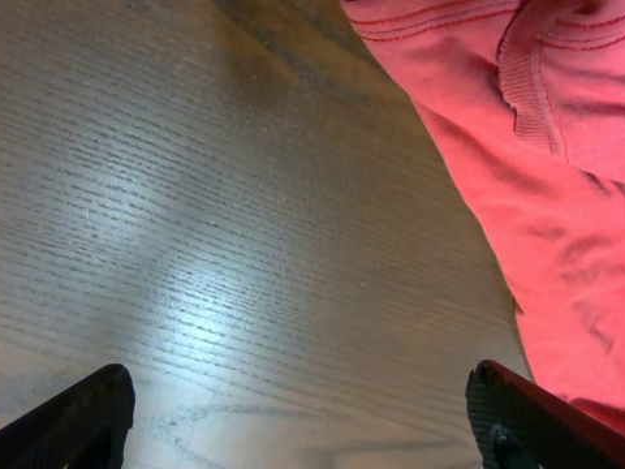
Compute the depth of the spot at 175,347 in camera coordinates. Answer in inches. 9.1
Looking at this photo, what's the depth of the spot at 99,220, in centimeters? 19.2
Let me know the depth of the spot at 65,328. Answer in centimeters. 21.4
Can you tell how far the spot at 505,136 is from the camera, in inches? 7.7
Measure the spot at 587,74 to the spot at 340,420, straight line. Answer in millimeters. 234
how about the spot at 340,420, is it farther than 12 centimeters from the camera Yes
